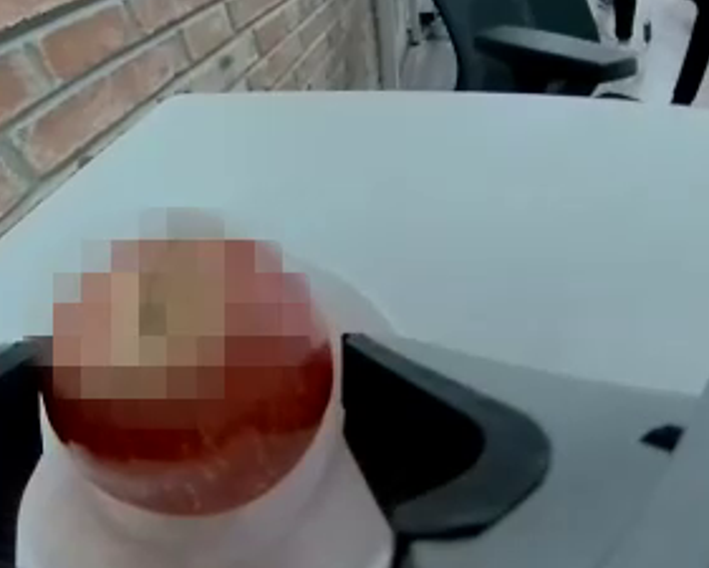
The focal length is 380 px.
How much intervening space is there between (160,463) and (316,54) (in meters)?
0.839

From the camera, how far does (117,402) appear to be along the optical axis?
63 mm

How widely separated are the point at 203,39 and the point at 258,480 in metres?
0.462

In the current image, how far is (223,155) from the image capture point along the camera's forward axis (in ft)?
0.837

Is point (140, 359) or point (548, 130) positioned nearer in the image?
point (140, 359)

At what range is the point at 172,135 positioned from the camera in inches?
10.93

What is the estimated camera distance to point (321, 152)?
0.248m

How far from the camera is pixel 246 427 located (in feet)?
0.233

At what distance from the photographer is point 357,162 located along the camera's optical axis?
0.239 m

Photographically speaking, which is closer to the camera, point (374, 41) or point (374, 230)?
point (374, 230)

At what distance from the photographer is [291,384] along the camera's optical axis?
0.248 feet

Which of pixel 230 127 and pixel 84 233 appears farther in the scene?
pixel 230 127

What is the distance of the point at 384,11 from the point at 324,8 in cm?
61.1

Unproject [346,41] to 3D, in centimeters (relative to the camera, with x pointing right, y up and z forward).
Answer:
(2.0, 64.6, 92.6)

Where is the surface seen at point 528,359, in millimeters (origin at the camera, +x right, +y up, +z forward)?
(69, -31, 162)

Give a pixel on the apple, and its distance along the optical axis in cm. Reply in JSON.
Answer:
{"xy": [185, 415], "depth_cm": 6.6}

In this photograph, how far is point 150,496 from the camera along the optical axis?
73 millimetres

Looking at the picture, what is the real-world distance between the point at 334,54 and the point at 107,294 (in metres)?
0.952
